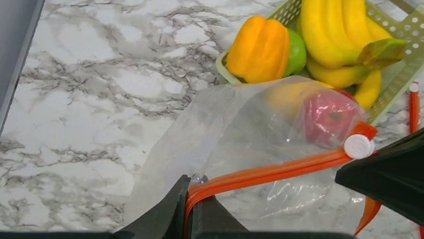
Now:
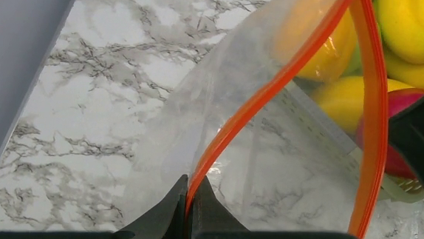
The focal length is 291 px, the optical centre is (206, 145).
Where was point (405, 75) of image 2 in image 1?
[323, 76]
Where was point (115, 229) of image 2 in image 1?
[112, 221]
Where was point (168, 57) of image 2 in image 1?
[136, 70]
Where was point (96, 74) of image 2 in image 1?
[72, 89]
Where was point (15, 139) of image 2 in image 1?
[0, 155]
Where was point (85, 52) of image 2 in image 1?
[57, 69]
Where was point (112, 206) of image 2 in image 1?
[106, 203]
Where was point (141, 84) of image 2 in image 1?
[116, 95]
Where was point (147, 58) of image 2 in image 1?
[118, 72]
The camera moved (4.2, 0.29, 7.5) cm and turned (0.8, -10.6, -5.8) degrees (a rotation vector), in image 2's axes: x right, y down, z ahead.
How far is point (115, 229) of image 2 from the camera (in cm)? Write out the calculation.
In image 1: (112, 221)
Lens distortion: small
Corrected for the turn = (112, 221) rotated by (-0.8, 10.6, 5.8) degrees = (161, 215)
Parallax in x = 161 − 115 = 46 px
Pixels from centre = 161 − 206 = -45 px
Depth = (focal length × move right − pixels from centre × move ahead) / parallax = (291 × 4.2 − (-45) × 7.5) / 46 = (1222.2 − (-337.5)) / 46 = 1559.7 / 46 = 33.9 cm
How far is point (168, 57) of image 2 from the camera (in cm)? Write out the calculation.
In image 1: (136, 70)
Lens distortion: small
Corrected for the turn = (136, 70) rotated by (-0.8, 10.6, 5.8) degrees = (199, 72)
Parallax in x = 199 − 168 = 31 px
Pixels from centre = 199 − 206 = -7 px
Depth = (focal length × move right − pixels from centre × move ahead) / parallax = (291 × 4.2 − (-7) × 7.5) / 31 = (1222.2 − (-52.5)) / 31 = 1274.7 / 31 = 41.1 cm
